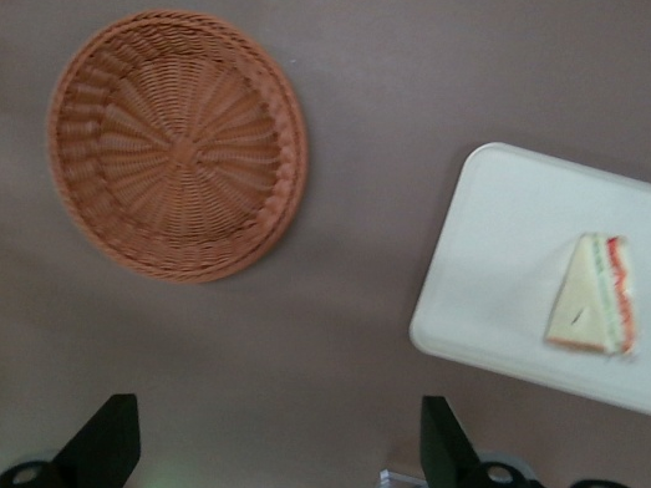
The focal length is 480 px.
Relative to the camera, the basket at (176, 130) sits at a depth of 56.2 cm.
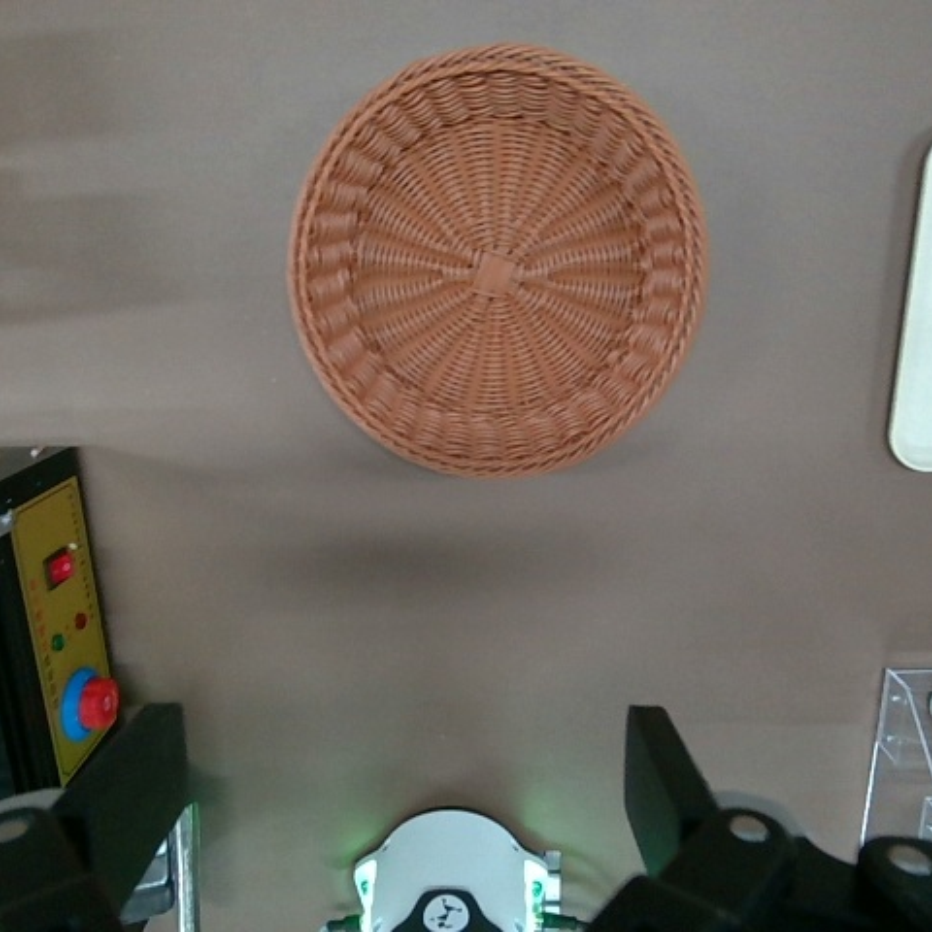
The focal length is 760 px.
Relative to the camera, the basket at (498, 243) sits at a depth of 56.3 cm.
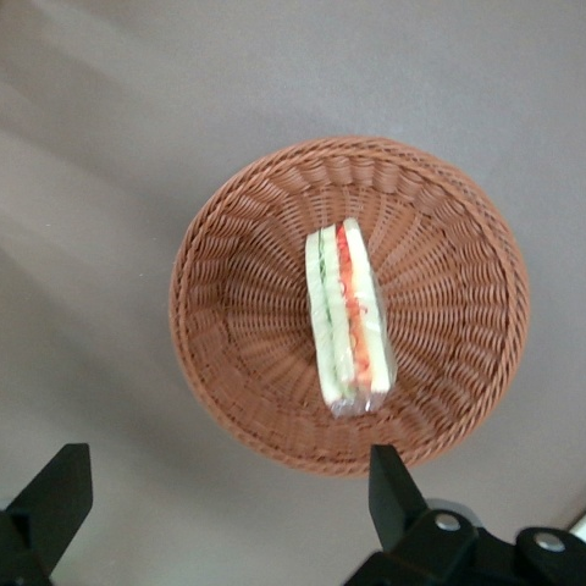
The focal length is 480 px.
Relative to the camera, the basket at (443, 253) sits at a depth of 40.8 cm.
